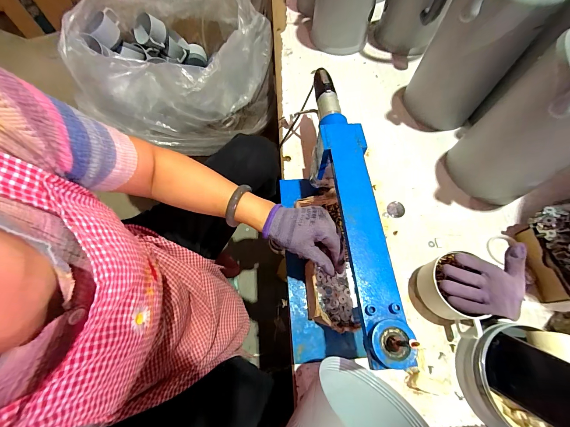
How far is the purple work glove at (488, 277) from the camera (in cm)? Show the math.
Edges: (439, 282), (526, 282)
Physical span ≈ 13.9 cm
Apparent span = 526 − 439 = 87 px
Focal length ≈ 260 px
Distance = focal length × physical span ÷ apparent span = 260 × 13.9 ÷ 87 = 41.5 cm
